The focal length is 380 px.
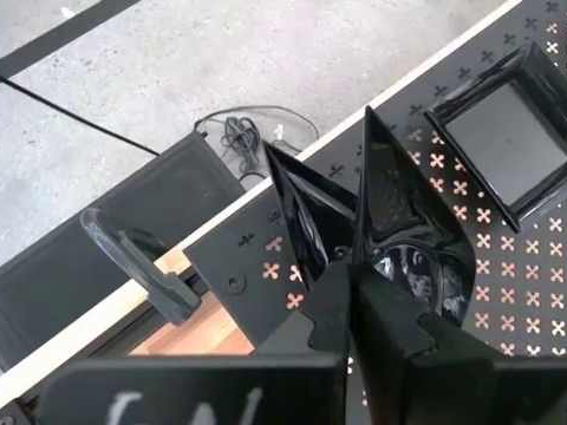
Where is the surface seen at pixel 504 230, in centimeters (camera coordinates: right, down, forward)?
(9.7, 0.8, 15.9)

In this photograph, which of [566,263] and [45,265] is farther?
[45,265]

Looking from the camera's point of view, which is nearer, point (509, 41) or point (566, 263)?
point (566, 263)

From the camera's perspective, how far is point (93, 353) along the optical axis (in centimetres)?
27.0

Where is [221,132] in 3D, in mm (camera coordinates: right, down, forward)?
(-192, -250, 1225)

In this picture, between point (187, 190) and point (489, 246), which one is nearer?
point (489, 246)

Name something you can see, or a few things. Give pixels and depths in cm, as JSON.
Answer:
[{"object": "mini plate", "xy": [410, 255], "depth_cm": 12.2}]

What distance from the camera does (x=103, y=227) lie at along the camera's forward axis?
257mm

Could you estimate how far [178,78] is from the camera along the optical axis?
125.8 centimetres

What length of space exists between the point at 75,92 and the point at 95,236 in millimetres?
1193

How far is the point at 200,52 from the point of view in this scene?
1.277 m

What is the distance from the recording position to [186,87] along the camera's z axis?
1251mm

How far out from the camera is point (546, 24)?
0.595 feet

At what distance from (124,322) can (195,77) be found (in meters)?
1.126

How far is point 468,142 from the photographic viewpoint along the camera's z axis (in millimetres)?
166

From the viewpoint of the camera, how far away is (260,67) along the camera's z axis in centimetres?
126.9

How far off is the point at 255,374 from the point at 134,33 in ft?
4.833

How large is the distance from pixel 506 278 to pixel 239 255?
0.113m
